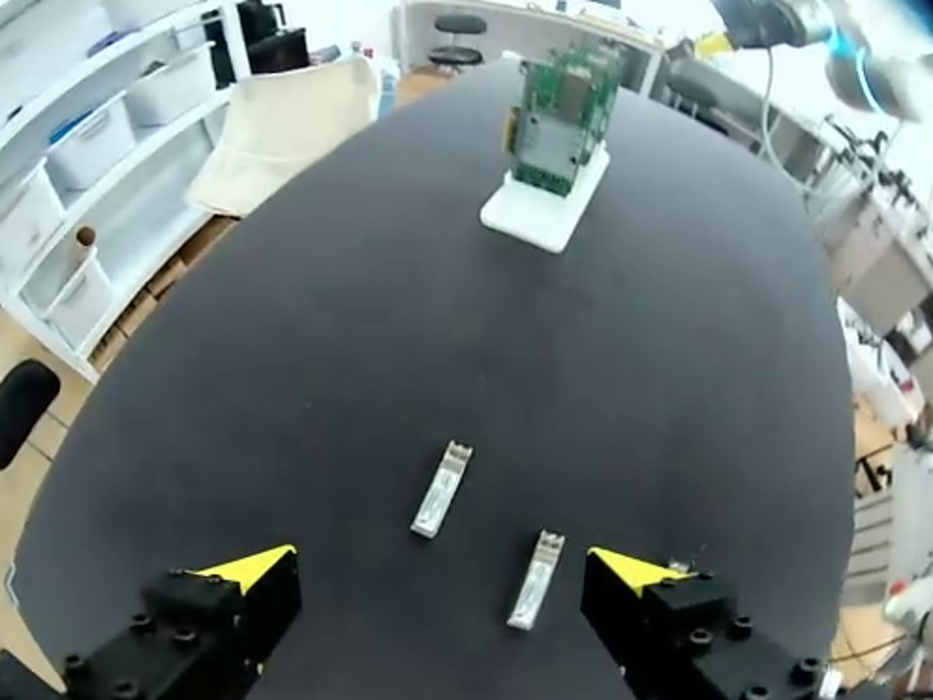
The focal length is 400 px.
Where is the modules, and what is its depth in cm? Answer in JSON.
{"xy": [440, 488], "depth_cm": 22.1}
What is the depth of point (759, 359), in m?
0.274
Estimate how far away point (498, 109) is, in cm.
44.2
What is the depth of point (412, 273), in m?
0.295
